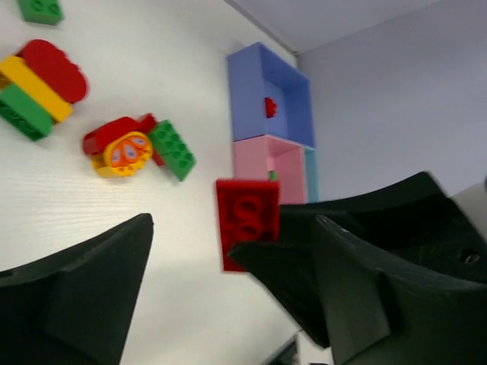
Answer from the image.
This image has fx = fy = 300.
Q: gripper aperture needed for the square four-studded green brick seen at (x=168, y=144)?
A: 0.033 m
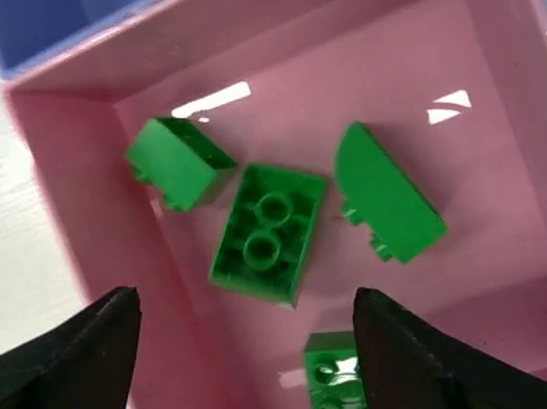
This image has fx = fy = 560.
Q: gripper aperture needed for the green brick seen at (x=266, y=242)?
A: 0.032 m
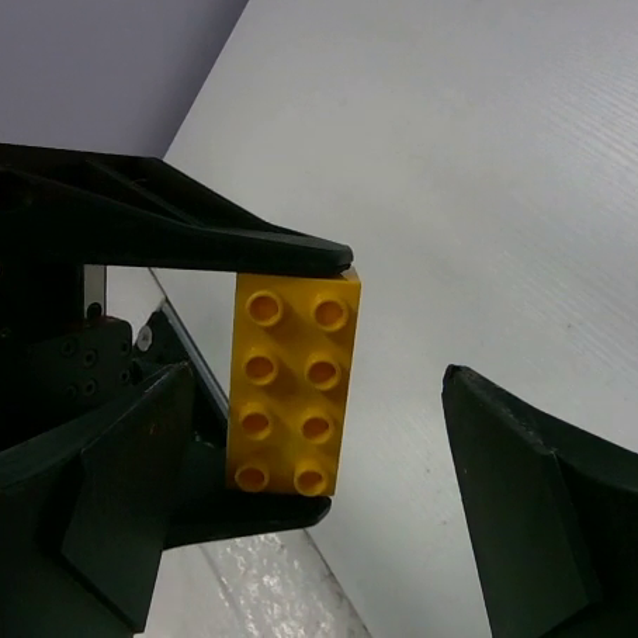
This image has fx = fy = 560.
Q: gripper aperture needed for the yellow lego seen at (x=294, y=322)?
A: 0.031 m
